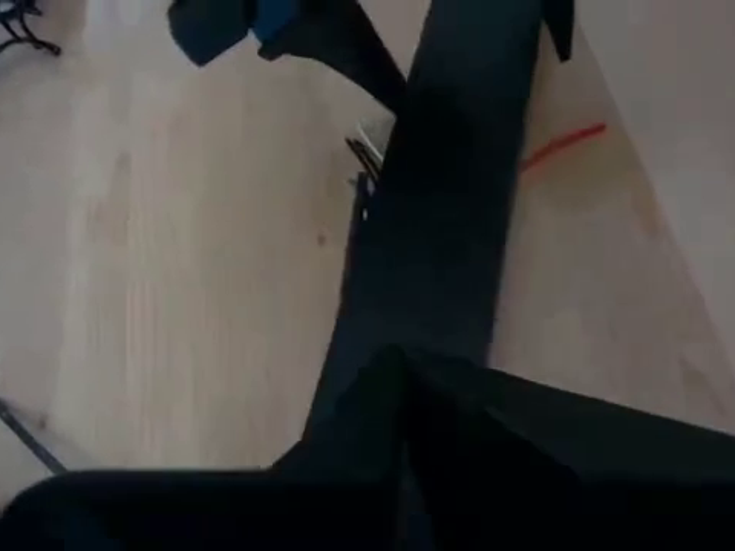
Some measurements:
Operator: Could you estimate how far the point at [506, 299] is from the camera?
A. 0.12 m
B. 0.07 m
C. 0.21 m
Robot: C
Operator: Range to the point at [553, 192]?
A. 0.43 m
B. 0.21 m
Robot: B
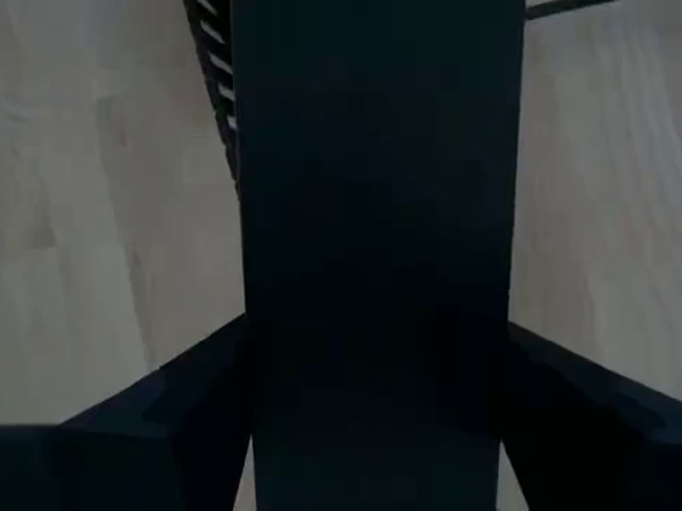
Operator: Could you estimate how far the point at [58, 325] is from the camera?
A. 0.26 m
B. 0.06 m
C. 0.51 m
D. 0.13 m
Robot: A
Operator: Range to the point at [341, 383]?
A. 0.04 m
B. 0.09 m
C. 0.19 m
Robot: B
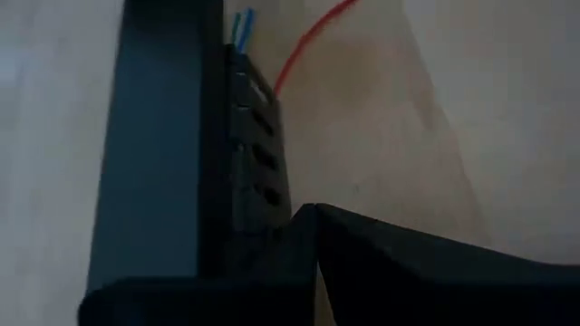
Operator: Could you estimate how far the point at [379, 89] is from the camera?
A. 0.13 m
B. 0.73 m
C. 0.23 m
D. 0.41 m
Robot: A
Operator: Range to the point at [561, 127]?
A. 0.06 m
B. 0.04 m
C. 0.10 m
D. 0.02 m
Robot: C
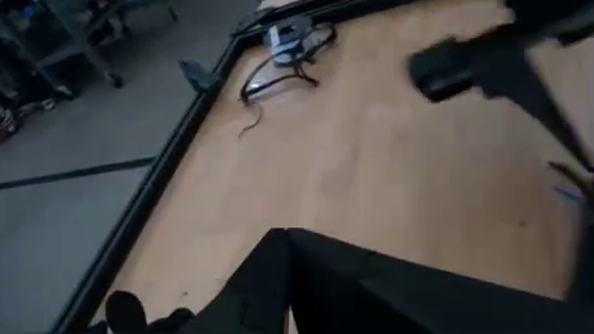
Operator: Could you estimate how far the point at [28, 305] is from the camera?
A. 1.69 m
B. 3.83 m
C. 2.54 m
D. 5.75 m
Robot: A
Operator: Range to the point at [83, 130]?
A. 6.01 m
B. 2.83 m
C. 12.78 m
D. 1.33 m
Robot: B
